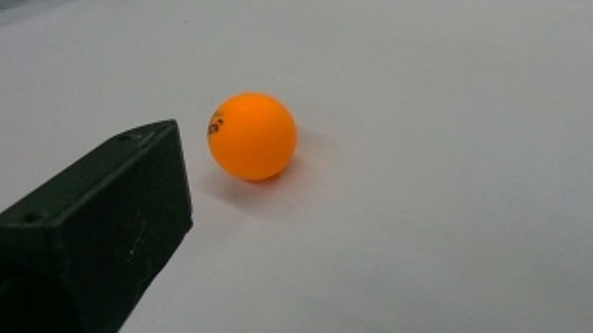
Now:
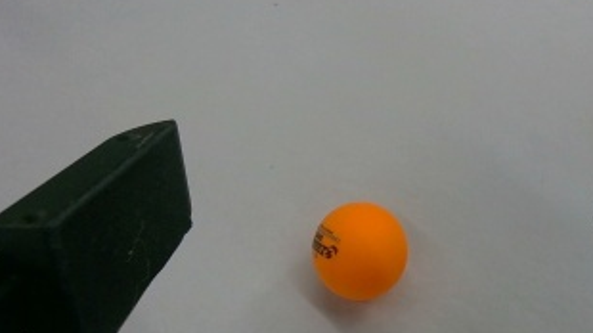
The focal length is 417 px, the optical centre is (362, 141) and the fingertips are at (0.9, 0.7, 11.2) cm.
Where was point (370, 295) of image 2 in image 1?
[266, 172]
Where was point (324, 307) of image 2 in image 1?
[228, 196]
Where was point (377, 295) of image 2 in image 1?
[276, 176]
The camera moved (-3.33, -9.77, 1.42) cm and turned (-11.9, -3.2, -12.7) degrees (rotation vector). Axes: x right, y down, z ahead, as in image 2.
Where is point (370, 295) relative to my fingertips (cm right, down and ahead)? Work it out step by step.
Same point in image 1: (266, 172)
Lens distortion: small
With the camera's turn undone = (266, 172) rotated by (11.9, 3.2, 12.7) degrees = (294, 66)
Parallax in y = 66 − 295 = -229 px
Pixels from centre = 66 − 141 = -75 px
Depth = (focal length × move down − pixels from centre × move ahead) / parallax = (417 × (-9.77) − (-75) × 1.42) / (-229) = (-4074.09 − (-106.5)) / (-229) = -3967.59 / (-229) = 17.3 cm
Right of the camera = (x − centre x) × depth / focal length = (370 − 362) × 17.3 / 417 = 0.3 cm
Down from the camera = (y − centre y) × depth / focal length = (295 − 141) × 17.3 / 417 = 6.4 cm
From the fingertips = (right, down, depth) − fingertips = (0.3, 6.4, 17.3) − (0.9, 0.7, 11.2) = (-0.6, 5.7, 6.1) cm
Between the fingers? no
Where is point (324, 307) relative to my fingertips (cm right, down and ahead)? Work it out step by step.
Same point in image 1: (228, 196)
Lens distortion: small
With the camera's turn undone = (228, 196) rotated by (11.9, 3.2, 12.7) degrees = (254, 82)
Parallax in y = 82 − 307 = -225 px
Pixels from centre = 82 − 141 = -59 px
Depth = (focal length × move down − pixels from centre × move ahead) / parallax = (417 × (-9.77) − (-59) × 1.42) / (-225) = (-4074.09 − (-83.78)) / (-225) = -3990.31 / (-225) = 17.7 cm
Right of the camera = (x − centre x) × depth / focal length = (324 − 362) × 17.7 / 417 = -1.6 cm
Down from the camera = (y − centre y) × depth / focal length = (307 − 141) × 17.7 / 417 = 7.0 cm
From the fingertips = (right, down, depth) − fingertips = (-1.6, 7.0, 17.7) − (0.9, 0.7, 11.2) = (-2.5, 6.3, 6.5) cm
Between the fingers? no
